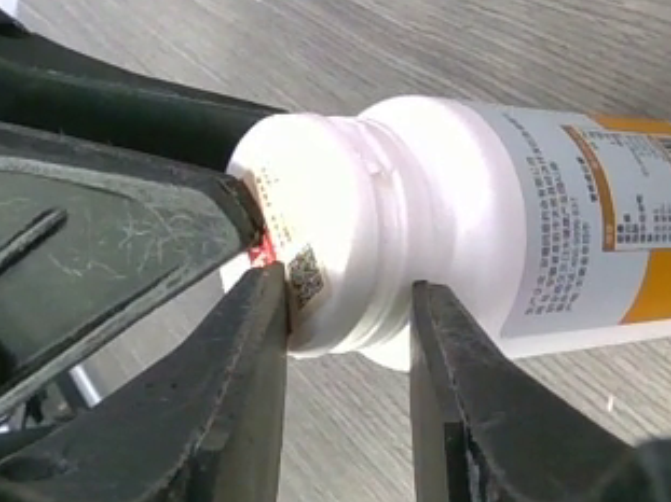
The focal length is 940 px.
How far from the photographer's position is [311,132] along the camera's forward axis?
0.150 meters

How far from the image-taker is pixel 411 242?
0.144 m

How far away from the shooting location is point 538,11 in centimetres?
24.0

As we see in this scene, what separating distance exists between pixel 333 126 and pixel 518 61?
0.112 m

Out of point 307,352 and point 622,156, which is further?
point 622,156

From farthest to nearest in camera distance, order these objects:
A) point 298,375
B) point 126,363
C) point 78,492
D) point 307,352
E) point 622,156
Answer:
point 126,363
point 298,375
point 622,156
point 307,352
point 78,492

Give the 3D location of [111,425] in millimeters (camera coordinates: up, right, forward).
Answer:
(-16, -21, 88)

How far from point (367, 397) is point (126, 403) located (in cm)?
21.3

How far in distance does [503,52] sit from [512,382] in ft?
0.547

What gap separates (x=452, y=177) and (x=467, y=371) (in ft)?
0.175

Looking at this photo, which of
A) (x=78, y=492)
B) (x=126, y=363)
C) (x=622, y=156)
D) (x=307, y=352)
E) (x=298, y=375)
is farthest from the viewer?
(x=126, y=363)

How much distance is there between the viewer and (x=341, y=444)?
1.032 feet

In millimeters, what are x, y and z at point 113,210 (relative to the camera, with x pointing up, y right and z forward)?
(7, -37, 159)

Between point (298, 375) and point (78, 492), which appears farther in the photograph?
point (298, 375)

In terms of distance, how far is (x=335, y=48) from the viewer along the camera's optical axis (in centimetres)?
31.1

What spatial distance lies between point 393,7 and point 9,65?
0.132 metres

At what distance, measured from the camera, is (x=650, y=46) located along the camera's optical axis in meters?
0.213

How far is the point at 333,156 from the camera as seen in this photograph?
0.145 metres

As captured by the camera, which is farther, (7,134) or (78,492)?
(7,134)

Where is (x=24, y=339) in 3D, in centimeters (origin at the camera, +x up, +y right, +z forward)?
(-1.6, -5.8, 17.9)

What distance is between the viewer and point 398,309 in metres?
0.146

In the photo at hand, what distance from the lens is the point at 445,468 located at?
9.0 cm

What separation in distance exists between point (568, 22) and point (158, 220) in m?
0.128
